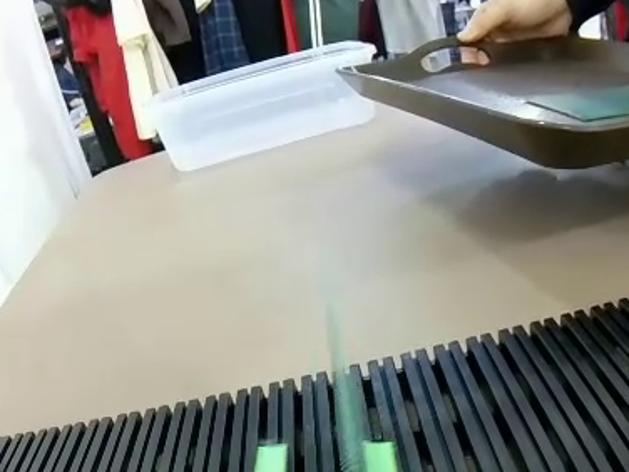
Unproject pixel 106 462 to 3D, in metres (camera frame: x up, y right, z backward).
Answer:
(-0.100, -0.095, -0.250)

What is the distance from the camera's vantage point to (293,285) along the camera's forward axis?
1.334 feet

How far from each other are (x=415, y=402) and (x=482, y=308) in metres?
0.10

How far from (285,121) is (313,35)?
44.94 inches

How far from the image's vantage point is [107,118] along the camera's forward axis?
2.19 m

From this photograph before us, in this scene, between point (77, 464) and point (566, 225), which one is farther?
point (566, 225)

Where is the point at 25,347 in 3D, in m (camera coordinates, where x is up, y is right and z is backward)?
(-0.080, -0.222, -0.424)

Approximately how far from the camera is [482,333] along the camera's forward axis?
276 millimetres

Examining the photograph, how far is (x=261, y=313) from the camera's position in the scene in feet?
1.24

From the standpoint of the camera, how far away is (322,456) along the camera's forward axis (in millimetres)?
227

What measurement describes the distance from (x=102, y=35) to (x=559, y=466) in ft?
7.03

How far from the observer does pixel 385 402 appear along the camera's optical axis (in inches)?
9.79

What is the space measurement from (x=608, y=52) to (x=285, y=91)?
40.7 cm

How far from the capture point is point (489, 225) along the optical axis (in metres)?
0.43

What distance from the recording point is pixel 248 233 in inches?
20.94

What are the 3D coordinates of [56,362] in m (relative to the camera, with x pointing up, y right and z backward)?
(-0.083, -0.179, -0.386)

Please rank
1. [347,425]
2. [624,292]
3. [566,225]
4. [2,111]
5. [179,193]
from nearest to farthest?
1. [347,425]
2. [624,292]
3. [566,225]
4. [179,193]
5. [2,111]

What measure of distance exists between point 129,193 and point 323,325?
542 millimetres

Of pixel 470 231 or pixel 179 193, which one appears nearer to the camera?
pixel 470 231

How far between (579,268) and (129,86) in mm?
1956

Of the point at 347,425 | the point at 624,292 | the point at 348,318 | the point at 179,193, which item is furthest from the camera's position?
the point at 179,193

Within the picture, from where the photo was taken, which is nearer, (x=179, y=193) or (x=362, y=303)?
(x=362, y=303)

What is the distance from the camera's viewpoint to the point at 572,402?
0.22 metres
